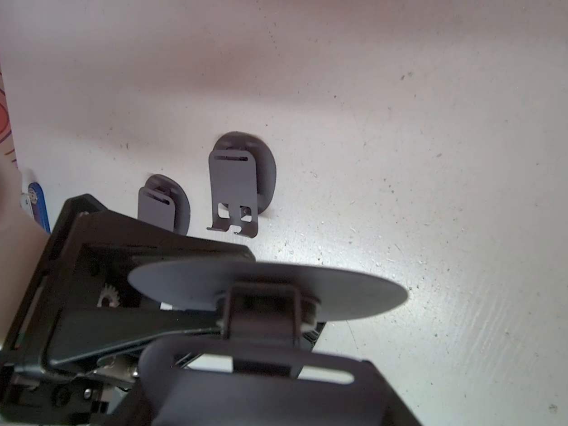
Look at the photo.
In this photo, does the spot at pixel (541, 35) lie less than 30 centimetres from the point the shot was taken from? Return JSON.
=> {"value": true}
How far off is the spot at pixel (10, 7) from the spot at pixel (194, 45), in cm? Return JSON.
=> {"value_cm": 36.4}
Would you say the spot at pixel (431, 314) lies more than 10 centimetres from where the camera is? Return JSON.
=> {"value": true}
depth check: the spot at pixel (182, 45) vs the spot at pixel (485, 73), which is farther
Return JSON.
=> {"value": "spot at pixel (182, 45)"}
